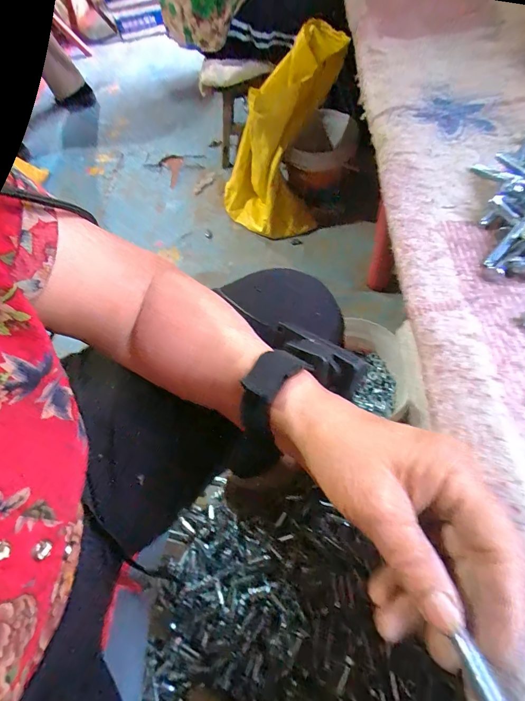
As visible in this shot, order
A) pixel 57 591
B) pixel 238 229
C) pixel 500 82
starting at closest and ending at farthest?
pixel 57 591, pixel 500 82, pixel 238 229

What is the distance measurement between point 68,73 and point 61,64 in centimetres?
3.2

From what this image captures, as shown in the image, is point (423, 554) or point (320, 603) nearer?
point (423, 554)

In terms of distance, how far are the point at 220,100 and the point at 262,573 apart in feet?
4.390

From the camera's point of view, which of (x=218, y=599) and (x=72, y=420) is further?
(x=218, y=599)

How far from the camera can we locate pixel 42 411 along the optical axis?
256mm

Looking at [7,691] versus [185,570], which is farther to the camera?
[185,570]

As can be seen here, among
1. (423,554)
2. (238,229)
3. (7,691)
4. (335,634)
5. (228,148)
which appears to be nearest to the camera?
(423,554)

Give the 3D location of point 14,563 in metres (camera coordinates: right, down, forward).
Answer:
(-0.155, 0.134, 0.218)

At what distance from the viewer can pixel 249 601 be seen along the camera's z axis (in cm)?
49.5

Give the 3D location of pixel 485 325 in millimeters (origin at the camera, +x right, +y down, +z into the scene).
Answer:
(159, -18, 249)

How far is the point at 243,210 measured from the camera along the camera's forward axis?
1.049 m

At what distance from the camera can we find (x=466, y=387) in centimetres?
22.8

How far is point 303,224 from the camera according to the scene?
976mm

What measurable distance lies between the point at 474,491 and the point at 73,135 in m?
1.708

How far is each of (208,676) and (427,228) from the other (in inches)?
25.30

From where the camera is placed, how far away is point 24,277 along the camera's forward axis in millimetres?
211

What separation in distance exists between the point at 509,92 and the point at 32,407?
55.4 cm

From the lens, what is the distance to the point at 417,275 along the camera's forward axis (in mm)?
285

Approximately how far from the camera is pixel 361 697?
43.8 cm

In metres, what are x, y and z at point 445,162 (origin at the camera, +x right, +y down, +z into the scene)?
(0.182, -0.187, 0.346)

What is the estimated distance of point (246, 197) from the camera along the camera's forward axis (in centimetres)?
102.9

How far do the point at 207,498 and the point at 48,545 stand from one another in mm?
480
